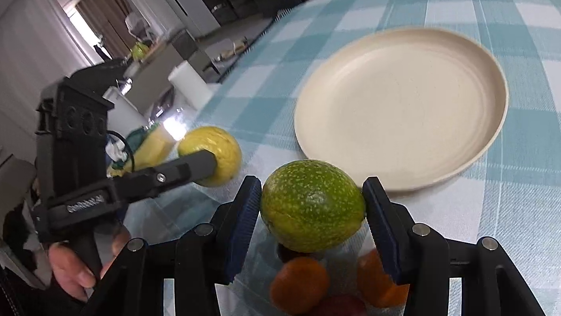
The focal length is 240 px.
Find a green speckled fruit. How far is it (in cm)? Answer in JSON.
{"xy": [312, 206], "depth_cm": 9.4}
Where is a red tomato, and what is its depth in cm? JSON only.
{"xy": [338, 315], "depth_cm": 10.5}
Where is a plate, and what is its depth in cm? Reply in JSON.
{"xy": [406, 108], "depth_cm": 21.1}
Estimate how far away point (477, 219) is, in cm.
12.5
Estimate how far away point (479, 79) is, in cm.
18.4
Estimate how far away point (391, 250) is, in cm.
6.4
